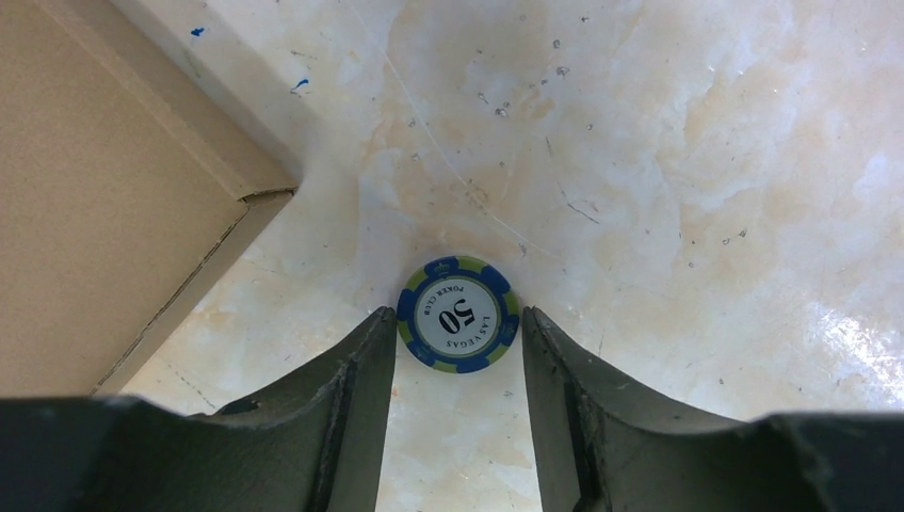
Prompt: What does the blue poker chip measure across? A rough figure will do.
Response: The width of the blue poker chip is 39 millimetres.

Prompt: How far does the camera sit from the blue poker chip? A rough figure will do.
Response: In this image, the depth of the blue poker chip is roughly 149 millimetres.

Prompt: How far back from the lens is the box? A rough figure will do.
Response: The distance from the camera to the box comes out to 146 millimetres.

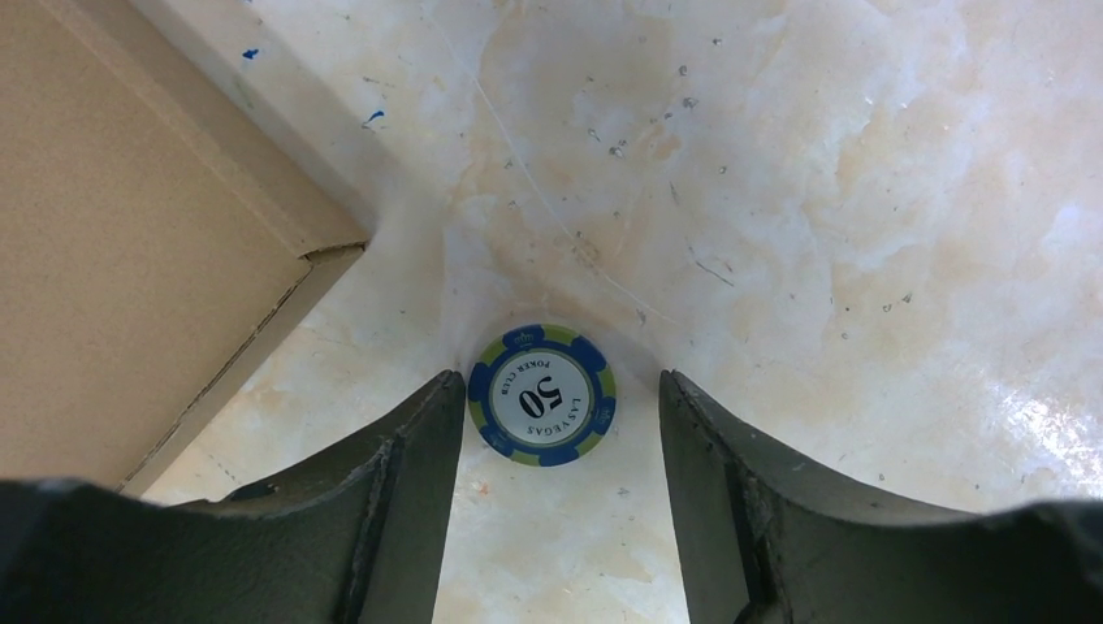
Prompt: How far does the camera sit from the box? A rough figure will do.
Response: In this image, the depth of the box is roughly 147 millimetres.

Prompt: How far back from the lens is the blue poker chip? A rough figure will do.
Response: The distance from the camera to the blue poker chip comes out to 150 millimetres.

